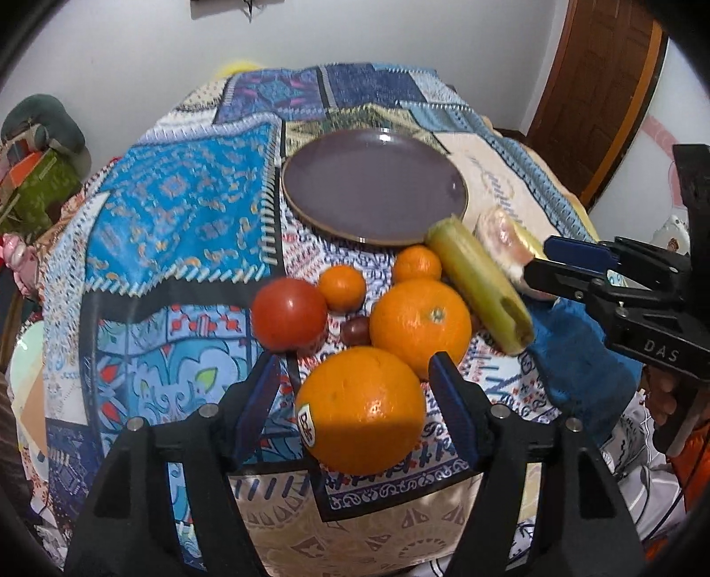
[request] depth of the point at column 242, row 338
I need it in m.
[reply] 0.171m
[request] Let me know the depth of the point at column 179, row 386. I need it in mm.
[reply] 144mm
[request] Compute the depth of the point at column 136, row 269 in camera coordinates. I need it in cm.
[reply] 19.6cm
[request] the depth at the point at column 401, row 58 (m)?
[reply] 1.060m
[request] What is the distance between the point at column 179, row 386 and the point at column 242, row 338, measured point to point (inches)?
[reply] 2.3in
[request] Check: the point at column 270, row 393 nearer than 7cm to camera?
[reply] no
